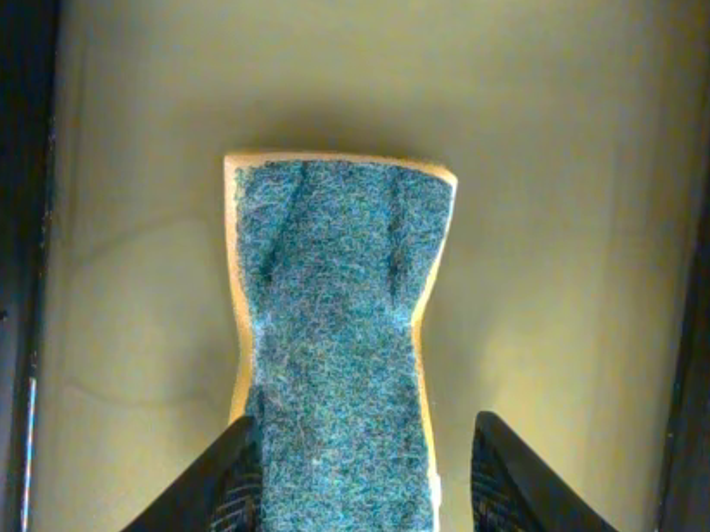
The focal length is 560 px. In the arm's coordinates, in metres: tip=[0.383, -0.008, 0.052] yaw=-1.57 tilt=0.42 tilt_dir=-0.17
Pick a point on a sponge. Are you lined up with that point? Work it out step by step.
Sponge: pixel (337, 218)
Spot straight below the gripper: (355, 388)
Error right in the image ~ -0.004 m
Error up in the image ~ 0.038 m
Image right, in the arm's axes = (cos(yaw), sin(yaw)) = (cos(-1.57), sin(-1.57)) = (0.001, -1.000)
Image up, in the arm's axes = (-sin(yaw), cos(yaw)) = (1.000, 0.001)
Move = error right * image right + error up * image up = -0.004 * (0.001, -1.000) + 0.038 * (1.000, 0.001) = (0.038, 0.004) m
Goal = tip + move = (0.383, -0.008) + (0.038, 0.004) = (0.421, -0.004) m
Length of the move = sqrt(0.038**2 + 0.004**2) = 0.038 m
Lined up (within 0.02 m)? 0.038 >= 0.02, so no
